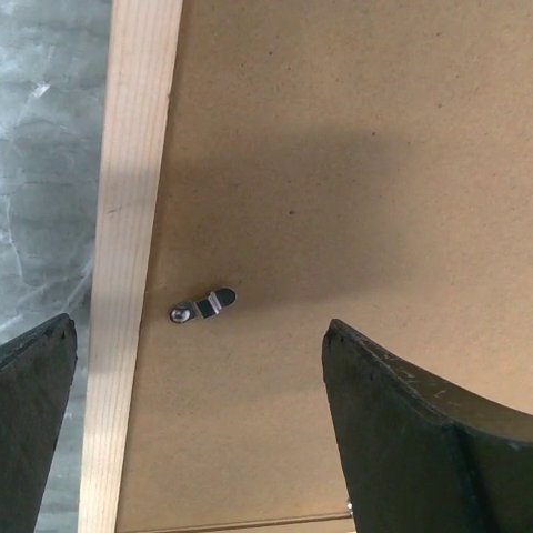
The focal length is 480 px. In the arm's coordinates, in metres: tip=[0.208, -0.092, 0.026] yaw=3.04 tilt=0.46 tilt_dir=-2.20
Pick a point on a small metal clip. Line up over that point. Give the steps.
Small metal clip: pixel (221, 299)
Spot straight below the gripper: (190, 302)
Offset right in the picture ~ 0.010 m
Offset up in the picture ~ 0.001 m
Picture right, in the arm's axes = (cos(yaw), sin(yaw)) = (cos(3.04), sin(3.04)) = (-0.995, 0.101)
Picture up, in the arm's axes = (-sin(yaw), cos(yaw)) = (-0.101, -0.995)
Move = offset right * picture right + offset up * picture up = 0.010 * (-0.995, 0.101) + 0.001 * (-0.101, -0.995) = (-0.010, 0.000) m
New position = tip + move = (0.208, -0.092) + (-0.010, 0.000) = (0.198, -0.092) m
Length of the move = sqrt((-0.010)**2 + 0.000**2) = 0.010 m
Lined up to begin with (within 0.02 m)? 0.010 < 0.02, so yes
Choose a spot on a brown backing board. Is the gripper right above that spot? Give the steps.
Brown backing board: pixel (426, 166)
Spot straight below the gripper: (190, 302)
Offset right in the picture ~ 0.077 m
Offset up in the picture ~ 0.043 m
Picture right, in the arm's axes = (cos(yaw), sin(yaw)) = (cos(3.04), sin(3.04)) = (-0.995, 0.101)
Picture up, in the arm's axes = (-sin(yaw), cos(yaw)) = (-0.101, -0.995)
Move = offset right * picture right + offset up * picture up = 0.077 * (-0.995, 0.101) + 0.043 * (-0.101, -0.995) = (-0.081, -0.035) m
New position = tip + move = (0.208, -0.092) + (-0.081, -0.035) = (0.127, -0.127) m
Length of the move = sqrt((-0.081)**2 + (-0.035)**2) = 0.088 m
Lined up (within 0.02 m)? 0.088 >= 0.02, so no
